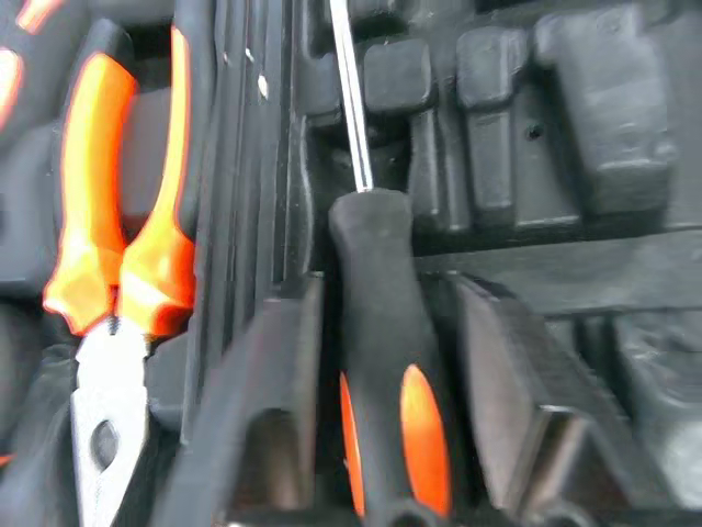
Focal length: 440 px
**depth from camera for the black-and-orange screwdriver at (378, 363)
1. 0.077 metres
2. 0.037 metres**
1

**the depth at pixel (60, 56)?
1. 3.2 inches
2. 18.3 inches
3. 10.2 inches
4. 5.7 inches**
4

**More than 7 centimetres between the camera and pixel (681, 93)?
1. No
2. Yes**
2

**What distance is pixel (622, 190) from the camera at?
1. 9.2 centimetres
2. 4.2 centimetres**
1

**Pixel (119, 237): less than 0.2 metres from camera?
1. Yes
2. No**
1

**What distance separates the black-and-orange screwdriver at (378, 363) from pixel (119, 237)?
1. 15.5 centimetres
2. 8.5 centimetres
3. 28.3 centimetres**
2

